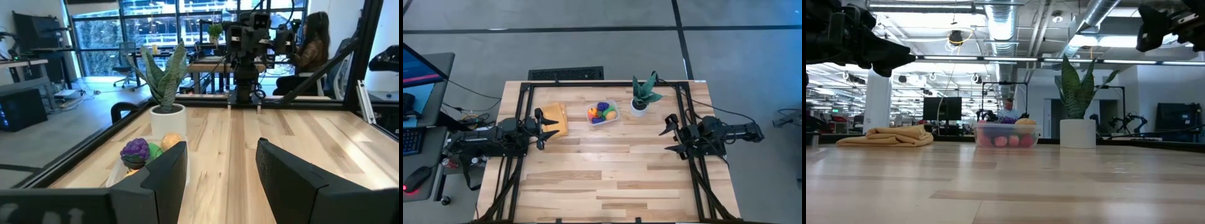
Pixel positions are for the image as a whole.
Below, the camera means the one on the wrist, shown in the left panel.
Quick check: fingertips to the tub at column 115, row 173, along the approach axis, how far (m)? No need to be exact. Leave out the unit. 0.17
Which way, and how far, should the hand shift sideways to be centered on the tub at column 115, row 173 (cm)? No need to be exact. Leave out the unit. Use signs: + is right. -15
